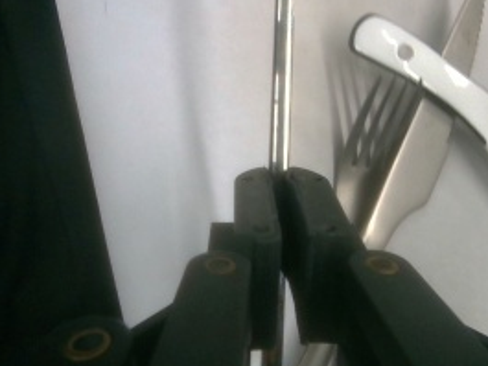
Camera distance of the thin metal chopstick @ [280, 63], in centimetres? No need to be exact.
10 centimetres
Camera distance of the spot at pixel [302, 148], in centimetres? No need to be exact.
17 centimetres
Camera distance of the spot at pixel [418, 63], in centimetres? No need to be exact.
15 centimetres
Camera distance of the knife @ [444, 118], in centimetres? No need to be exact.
16 centimetres
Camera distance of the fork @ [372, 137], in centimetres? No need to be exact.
16 centimetres
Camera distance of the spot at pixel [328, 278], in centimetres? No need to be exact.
7 centimetres
